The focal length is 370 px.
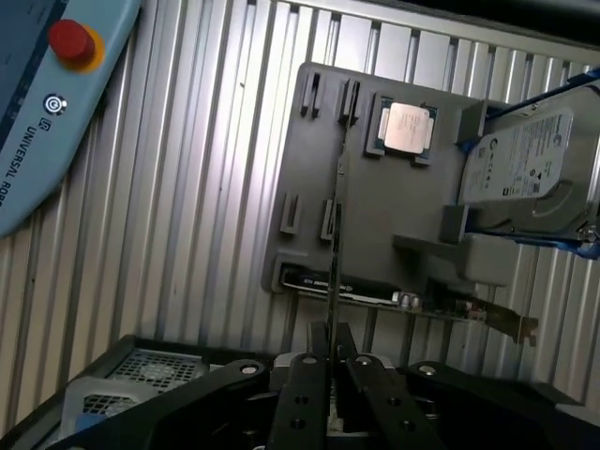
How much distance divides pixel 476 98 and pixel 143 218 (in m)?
0.342

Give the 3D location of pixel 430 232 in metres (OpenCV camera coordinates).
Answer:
(0.126, 0.003, 0.354)

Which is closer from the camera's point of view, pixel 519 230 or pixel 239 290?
pixel 519 230

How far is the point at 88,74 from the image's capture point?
0.293 metres

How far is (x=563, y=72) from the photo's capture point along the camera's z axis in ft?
1.225

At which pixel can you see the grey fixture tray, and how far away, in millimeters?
[309, 169], 342 millimeters

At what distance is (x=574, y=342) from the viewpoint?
38.3 cm

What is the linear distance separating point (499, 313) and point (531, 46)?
0.918 feet

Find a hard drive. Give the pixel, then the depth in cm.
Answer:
(525, 169), 26.6 cm

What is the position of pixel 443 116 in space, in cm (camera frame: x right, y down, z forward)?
(13.8, -10.8, 35.1)

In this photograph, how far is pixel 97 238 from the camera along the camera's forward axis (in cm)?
33.5

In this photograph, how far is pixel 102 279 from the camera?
337 mm

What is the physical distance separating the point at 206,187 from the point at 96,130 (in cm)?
11.1

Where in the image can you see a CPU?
(408, 127)

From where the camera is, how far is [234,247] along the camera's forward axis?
0.348 metres

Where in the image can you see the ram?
[337, 235]

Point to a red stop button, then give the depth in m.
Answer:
(70, 42), 0.273 m

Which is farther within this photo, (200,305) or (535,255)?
(535,255)

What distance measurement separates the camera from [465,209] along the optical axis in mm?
317

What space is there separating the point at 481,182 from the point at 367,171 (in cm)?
9.8

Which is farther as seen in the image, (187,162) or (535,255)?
(535,255)

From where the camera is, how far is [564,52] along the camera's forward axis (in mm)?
370
